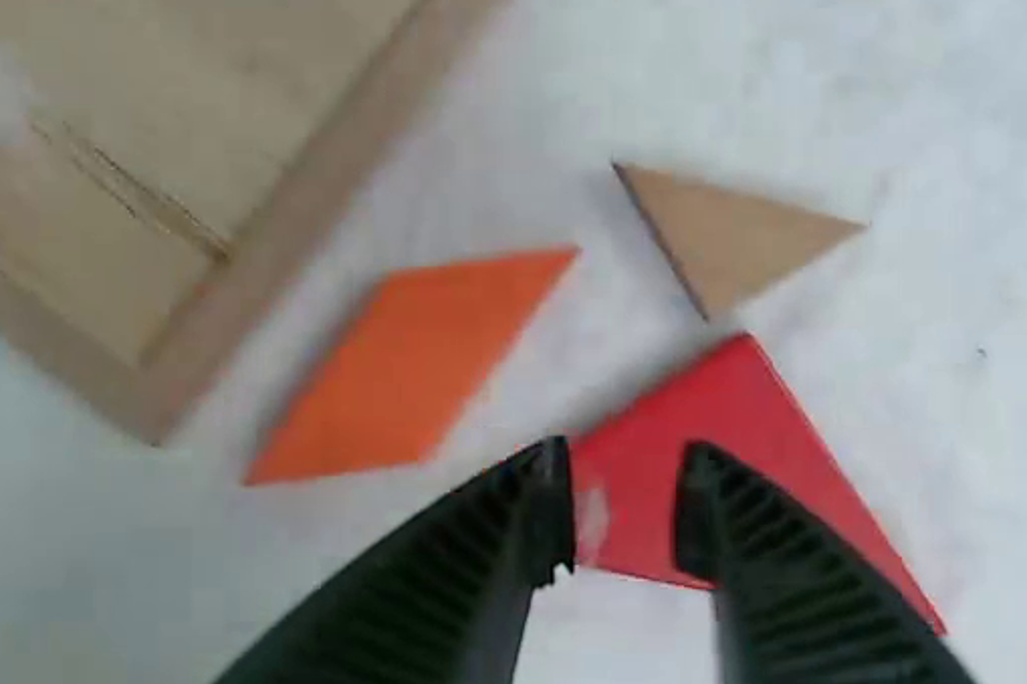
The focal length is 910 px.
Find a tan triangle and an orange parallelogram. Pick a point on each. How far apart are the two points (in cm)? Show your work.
Tan triangle: pixel (733, 237), depth ≈ 18.3 cm
Orange parallelogram: pixel (414, 362), depth ≈ 18.1 cm
Difference in the image plane ≈ 6.8 cm
Depth difference = 18.3 - 18.1 = 0.2 cm
Total distance = √(difference in the image plane² + depth difference²) = √(6.8² + 0.2²) = 6.8 cm
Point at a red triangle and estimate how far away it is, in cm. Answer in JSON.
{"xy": [773, 432], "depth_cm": 18.3}
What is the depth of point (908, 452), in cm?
18.9
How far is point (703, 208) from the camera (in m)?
0.182
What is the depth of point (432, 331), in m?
0.180
